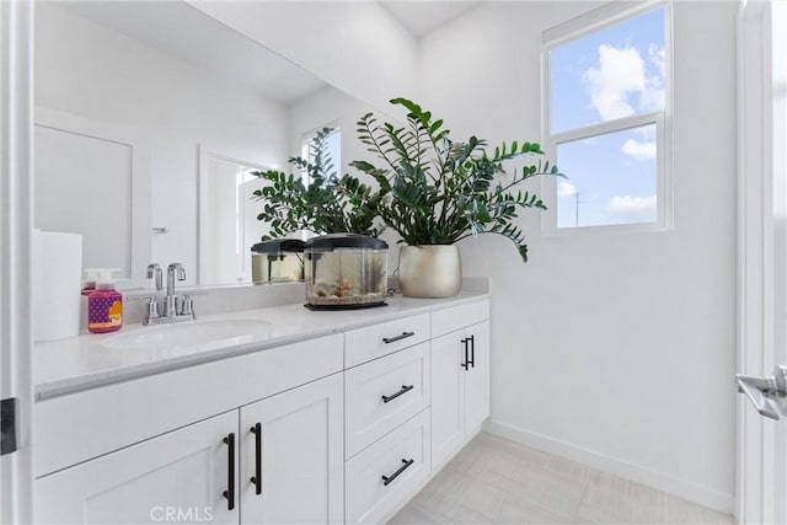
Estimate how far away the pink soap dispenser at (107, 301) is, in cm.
95.5
